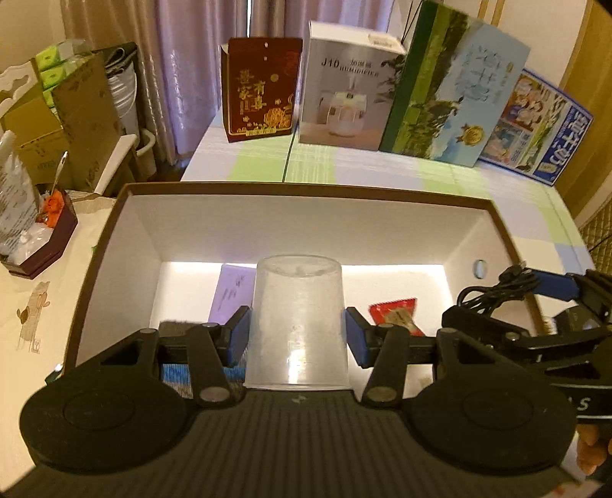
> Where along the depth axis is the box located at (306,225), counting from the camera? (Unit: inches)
9.8in
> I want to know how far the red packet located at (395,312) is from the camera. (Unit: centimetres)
26.1cm
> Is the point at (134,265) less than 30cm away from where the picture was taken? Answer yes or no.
yes
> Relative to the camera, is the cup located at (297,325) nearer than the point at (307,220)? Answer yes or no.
yes
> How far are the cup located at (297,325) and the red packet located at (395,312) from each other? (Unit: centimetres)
16.8cm
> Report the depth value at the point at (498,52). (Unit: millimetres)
265mm
